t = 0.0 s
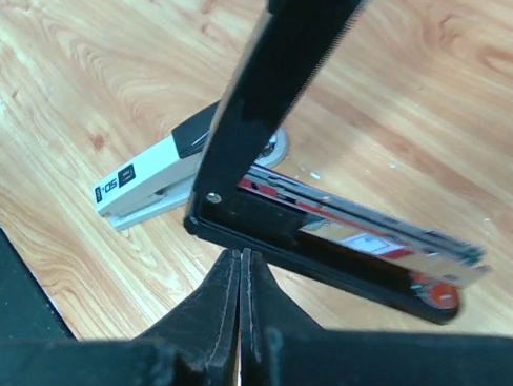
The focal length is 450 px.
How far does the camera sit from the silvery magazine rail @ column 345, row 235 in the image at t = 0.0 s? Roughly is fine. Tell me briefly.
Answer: 20 centimeters, roughly.
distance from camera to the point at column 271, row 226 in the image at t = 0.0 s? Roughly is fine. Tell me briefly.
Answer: The depth is 19 centimeters.
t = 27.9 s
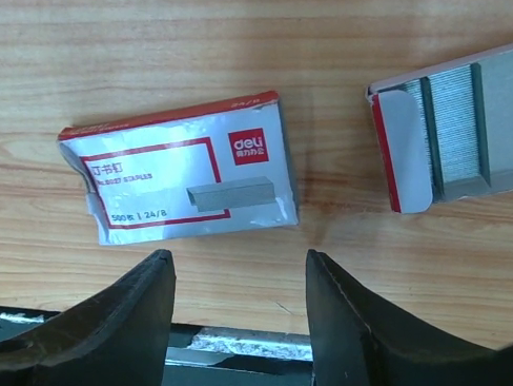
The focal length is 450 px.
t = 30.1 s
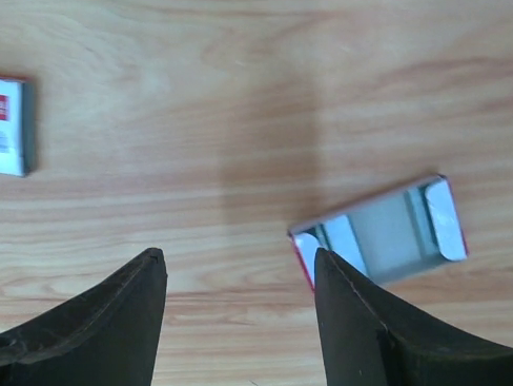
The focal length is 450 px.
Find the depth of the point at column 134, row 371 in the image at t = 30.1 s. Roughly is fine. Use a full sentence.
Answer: The camera is 10 centimeters from the point at column 134, row 371 in the image at t = 30.1 s.
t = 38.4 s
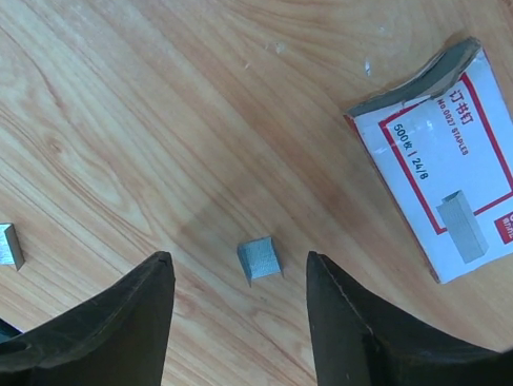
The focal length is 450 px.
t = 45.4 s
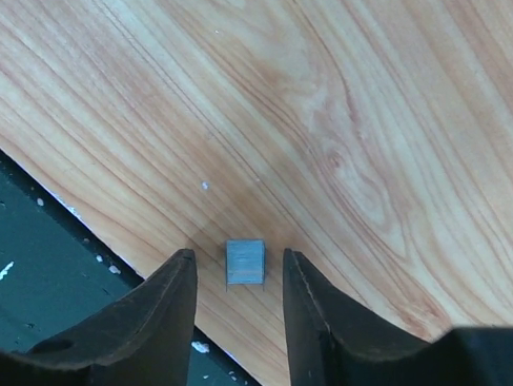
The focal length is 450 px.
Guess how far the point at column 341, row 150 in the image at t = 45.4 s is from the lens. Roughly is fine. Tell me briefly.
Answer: About 14 centimeters.
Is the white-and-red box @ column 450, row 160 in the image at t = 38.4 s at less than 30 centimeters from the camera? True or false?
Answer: true
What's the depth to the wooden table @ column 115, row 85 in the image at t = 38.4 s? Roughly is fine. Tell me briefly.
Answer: Close to 14 centimeters.
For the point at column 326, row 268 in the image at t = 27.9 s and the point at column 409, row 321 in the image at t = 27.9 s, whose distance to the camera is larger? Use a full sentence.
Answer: The point at column 326, row 268 in the image at t = 27.9 s, it's more distant.
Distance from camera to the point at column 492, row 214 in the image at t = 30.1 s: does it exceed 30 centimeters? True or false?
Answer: false
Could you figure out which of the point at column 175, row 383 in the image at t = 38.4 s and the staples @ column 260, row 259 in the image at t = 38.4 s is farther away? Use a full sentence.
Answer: I think the point at column 175, row 383 in the image at t = 38.4 s.
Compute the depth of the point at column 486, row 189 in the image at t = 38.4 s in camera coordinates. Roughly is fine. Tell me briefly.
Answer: That's 14 centimeters.
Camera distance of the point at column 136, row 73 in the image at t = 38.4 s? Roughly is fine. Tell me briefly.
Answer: It's about 14 centimeters away.
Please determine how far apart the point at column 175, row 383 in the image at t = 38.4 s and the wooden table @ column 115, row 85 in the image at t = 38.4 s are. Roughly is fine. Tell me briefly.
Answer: I get 12 centimeters.
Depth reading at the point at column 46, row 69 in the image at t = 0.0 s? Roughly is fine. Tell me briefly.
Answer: It's roughly 45 centimeters from the lens.
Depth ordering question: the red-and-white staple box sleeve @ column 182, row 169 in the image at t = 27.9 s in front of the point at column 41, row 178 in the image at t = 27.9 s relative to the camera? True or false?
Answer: true
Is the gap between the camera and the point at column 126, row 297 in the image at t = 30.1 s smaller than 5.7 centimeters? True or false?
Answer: false
